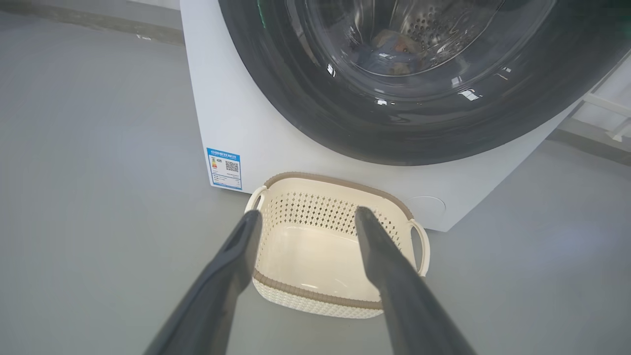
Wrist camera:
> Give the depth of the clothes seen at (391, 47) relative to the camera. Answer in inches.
around 13.2 inches
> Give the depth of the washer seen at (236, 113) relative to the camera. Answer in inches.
around 16.3 inches
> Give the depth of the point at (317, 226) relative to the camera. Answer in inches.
around 19.3 inches
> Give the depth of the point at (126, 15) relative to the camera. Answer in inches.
around 31.5 inches
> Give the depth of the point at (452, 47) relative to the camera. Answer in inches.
around 12.8 inches
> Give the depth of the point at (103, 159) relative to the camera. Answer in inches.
around 18.4 inches
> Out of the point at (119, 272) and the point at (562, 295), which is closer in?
the point at (119, 272)
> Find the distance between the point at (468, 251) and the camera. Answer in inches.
around 21.4 inches
